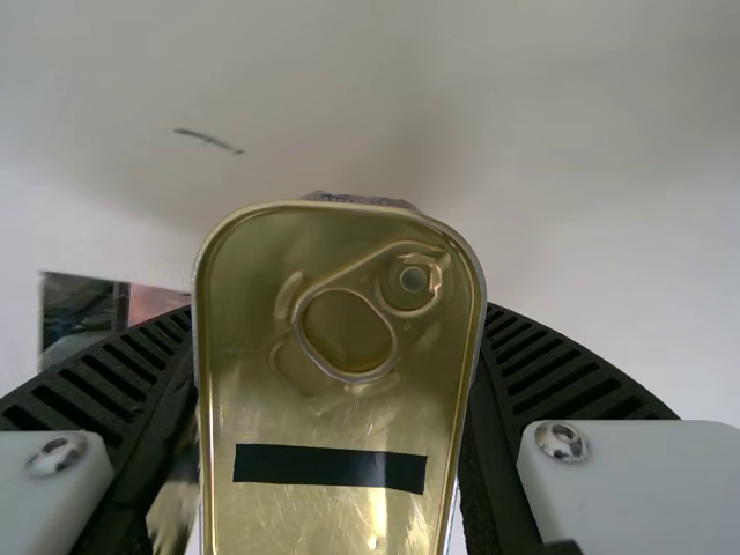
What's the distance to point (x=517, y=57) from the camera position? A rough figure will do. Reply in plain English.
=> Along the camera's viewing axis, point (x=517, y=57) is 6 in out.
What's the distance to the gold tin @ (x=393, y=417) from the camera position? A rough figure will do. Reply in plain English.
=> Along the camera's viewing axis, the gold tin @ (x=393, y=417) is 4 in out.
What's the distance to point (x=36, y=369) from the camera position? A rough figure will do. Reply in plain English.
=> Along the camera's viewing axis, point (x=36, y=369) is 6 in out.
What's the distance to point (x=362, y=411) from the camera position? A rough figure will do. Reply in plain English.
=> Along the camera's viewing axis, point (x=362, y=411) is 4 in out.
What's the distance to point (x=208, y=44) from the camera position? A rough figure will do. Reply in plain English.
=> Along the camera's viewing axis, point (x=208, y=44) is 6 in out.
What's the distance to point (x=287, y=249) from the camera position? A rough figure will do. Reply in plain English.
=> Along the camera's viewing axis, point (x=287, y=249) is 3 in out.
